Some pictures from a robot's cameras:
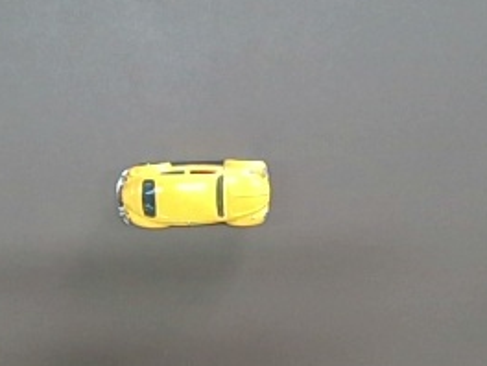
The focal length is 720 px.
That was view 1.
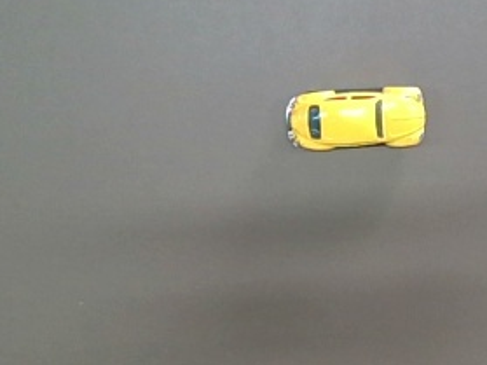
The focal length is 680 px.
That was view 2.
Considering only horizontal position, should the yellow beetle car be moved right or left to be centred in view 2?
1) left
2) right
1
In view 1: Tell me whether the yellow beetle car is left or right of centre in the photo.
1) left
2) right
1
